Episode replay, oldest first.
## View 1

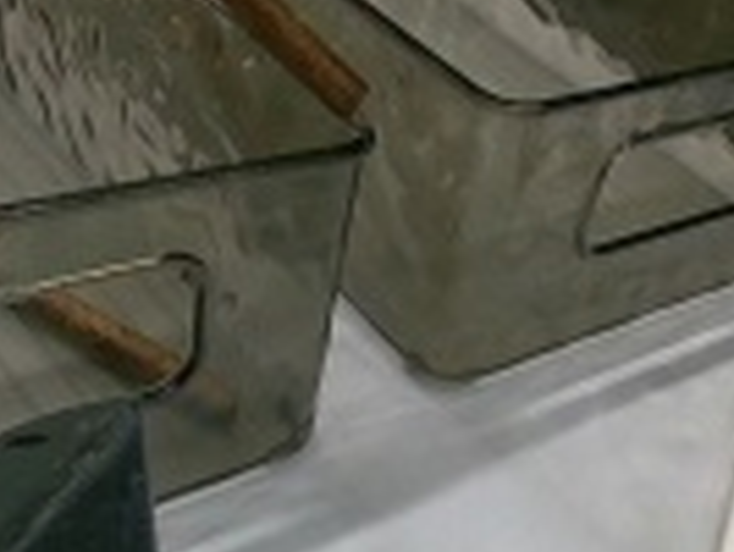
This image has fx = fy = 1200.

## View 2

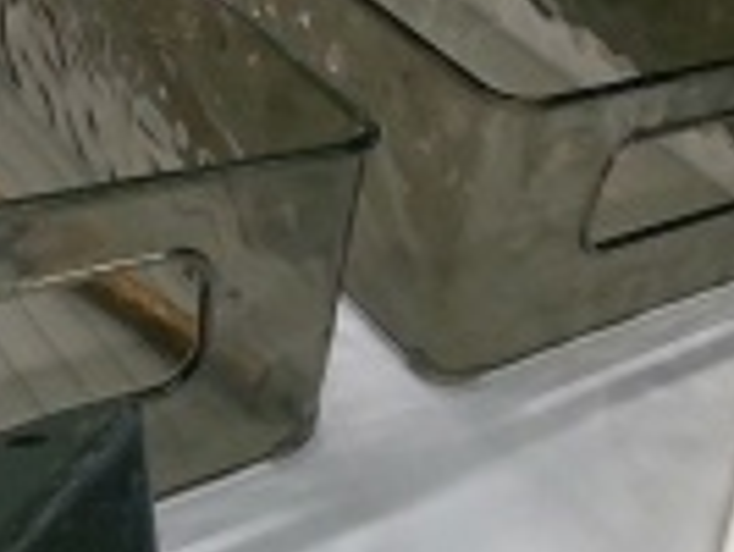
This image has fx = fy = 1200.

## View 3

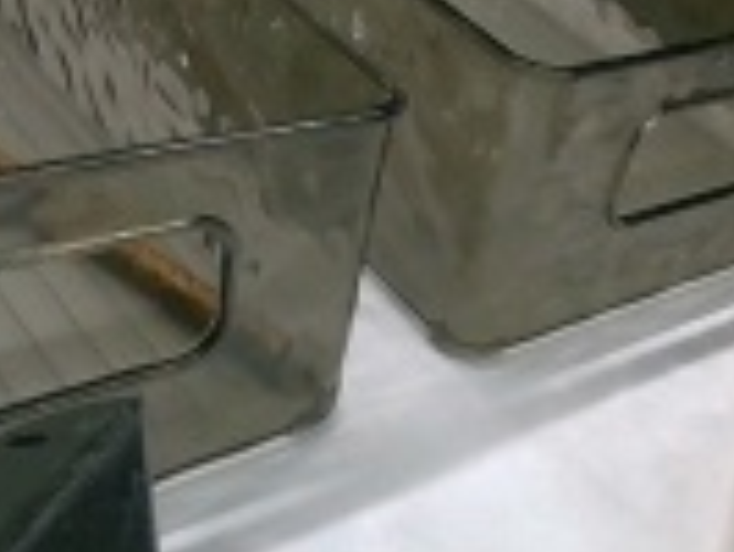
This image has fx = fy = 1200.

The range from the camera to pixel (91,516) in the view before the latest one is 8.7 cm.
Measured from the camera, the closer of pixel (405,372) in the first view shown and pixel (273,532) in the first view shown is pixel (273,532) in the first view shown.
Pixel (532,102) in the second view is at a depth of 24.0 cm.
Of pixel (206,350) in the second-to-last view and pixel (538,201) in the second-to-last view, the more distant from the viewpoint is pixel (538,201) in the second-to-last view.
